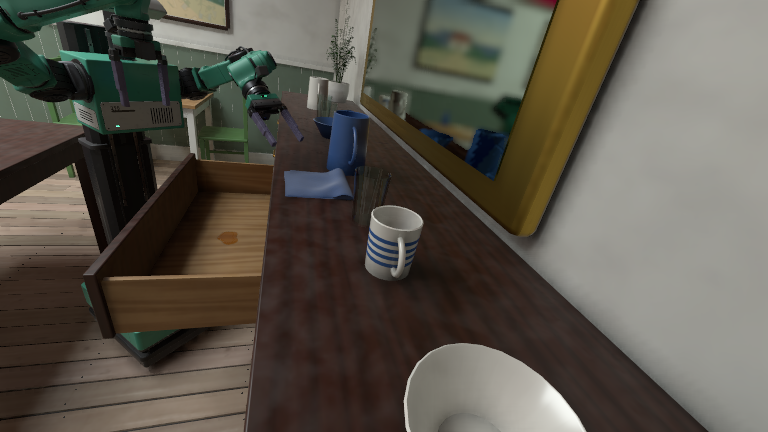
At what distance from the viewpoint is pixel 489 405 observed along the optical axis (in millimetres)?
318

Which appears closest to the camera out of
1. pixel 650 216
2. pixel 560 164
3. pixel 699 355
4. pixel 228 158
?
pixel 699 355

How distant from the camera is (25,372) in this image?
47.62 inches

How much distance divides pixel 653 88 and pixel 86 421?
71.50 inches

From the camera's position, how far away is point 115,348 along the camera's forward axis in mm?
1357

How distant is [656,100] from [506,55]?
0.278 m

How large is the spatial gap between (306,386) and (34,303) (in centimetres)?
198.7

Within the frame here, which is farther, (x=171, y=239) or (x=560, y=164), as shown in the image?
(x=171, y=239)

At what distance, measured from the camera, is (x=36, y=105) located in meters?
2.772

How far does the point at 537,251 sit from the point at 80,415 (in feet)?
5.299

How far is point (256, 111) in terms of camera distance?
2.672ft

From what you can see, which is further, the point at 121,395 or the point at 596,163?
the point at 121,395

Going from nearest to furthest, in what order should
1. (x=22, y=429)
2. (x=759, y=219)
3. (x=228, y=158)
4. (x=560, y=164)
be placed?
(x=759, y=219)
(x=560, y=164)
(x=22, y=429)
(x=228, y=158)

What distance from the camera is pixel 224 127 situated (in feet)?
9.974

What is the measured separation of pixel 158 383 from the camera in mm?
1258

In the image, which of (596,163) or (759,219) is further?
(596,163)

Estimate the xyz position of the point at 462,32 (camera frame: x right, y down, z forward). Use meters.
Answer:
(0.193, -0.451, 0.762)

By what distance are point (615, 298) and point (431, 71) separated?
74.5 cm

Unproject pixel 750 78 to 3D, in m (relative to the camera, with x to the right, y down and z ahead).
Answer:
(0.392, -0.147, 0.332)

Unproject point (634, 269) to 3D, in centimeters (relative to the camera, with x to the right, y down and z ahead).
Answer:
(35.2, 7.5, 43.6)

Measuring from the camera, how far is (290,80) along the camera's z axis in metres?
3.203

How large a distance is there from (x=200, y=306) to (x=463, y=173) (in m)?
0.618

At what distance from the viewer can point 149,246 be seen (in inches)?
26.52
